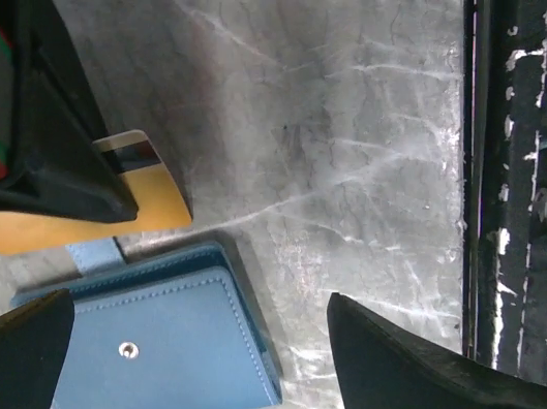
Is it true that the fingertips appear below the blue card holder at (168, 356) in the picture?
No
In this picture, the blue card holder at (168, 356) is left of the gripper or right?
Left!
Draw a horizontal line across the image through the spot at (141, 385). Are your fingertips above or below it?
Above
